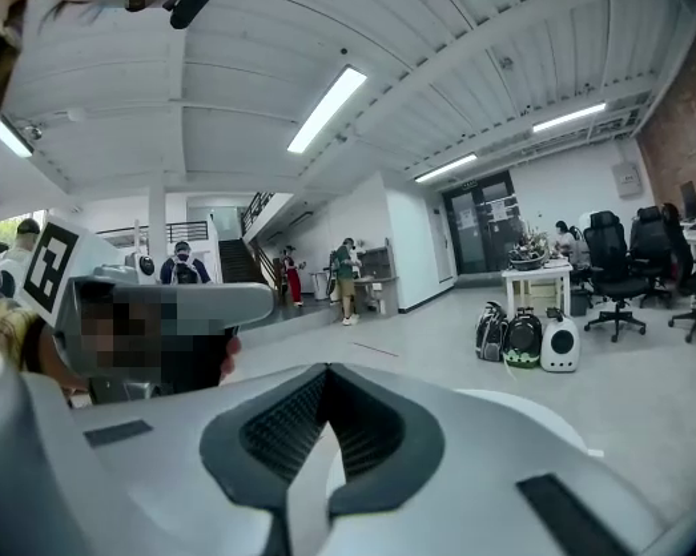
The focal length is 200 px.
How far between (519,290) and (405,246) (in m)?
2.370

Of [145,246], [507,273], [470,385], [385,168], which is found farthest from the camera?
[385,168]

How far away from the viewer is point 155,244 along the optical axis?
205.6 centimetres

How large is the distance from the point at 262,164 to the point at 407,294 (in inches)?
133.36

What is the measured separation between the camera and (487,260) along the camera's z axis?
444.7 centimetres

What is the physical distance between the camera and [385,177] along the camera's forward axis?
11.764ft

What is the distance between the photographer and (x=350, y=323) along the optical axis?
3.522 metres

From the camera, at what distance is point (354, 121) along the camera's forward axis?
2131 mm

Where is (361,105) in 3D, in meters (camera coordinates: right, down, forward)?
(0.188, -1.973, 1.866)

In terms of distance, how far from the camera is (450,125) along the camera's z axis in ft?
7.959

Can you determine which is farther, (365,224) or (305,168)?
(365,224)

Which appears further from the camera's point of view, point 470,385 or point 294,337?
point 294,337

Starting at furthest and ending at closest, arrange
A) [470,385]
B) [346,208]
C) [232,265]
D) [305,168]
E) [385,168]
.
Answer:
[232,265] > [346,208] > [385,168] > [305,168] > [470,385]

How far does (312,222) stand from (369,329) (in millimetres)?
3297

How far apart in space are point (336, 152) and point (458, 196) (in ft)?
12.043

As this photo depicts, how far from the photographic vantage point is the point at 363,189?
3.893m

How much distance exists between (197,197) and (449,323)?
20.790 feet

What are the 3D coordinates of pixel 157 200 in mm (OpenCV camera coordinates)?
(-2688, -1070, 2035)

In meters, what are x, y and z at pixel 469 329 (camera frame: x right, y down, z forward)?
(1.541, 0.664, 2.373)

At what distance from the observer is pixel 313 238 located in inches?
205.10

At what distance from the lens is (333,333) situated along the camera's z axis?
321.6cm

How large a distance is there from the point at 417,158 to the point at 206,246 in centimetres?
594.0

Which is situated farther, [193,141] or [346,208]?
[346,208]
